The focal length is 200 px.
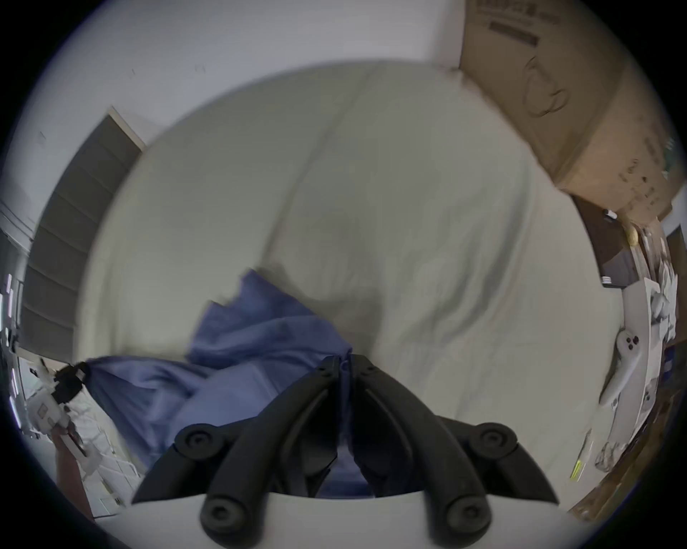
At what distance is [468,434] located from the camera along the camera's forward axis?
0.046 meters

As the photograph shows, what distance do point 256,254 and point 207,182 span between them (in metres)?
0.205

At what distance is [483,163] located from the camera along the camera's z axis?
0.206 meters

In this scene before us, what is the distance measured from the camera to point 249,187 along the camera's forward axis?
9.52 inches

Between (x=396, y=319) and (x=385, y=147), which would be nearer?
(x=396, y=319)

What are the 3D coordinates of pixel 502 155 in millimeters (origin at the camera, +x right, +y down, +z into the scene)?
(240, -180, 209)

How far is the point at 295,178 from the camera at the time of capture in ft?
0.758

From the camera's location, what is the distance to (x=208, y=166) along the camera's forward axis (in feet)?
0.955

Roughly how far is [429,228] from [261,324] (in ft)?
0.598

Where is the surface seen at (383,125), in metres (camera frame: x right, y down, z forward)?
(0.060, -0.224, 0.249)

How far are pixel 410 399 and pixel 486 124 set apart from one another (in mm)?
435

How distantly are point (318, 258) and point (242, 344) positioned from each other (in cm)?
11.0

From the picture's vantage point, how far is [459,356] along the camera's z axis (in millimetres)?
145

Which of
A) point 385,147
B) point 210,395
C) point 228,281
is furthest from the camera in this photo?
point 385,147

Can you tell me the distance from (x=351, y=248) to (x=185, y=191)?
33.8 centimetres

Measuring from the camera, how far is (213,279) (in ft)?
0.664

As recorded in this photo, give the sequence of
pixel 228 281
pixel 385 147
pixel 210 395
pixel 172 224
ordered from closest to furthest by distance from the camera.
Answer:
pixel 210 395 < pixel 228 281 < pixel 385 147 < pixel 172 224

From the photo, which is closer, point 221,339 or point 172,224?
point 221,339

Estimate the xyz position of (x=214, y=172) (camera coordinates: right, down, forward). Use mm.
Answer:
(-224, -179, 278)

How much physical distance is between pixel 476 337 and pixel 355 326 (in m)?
0.107

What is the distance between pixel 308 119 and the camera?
28.4 centimetres

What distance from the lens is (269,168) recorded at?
0.248m

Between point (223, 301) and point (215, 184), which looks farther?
point (215, 184)
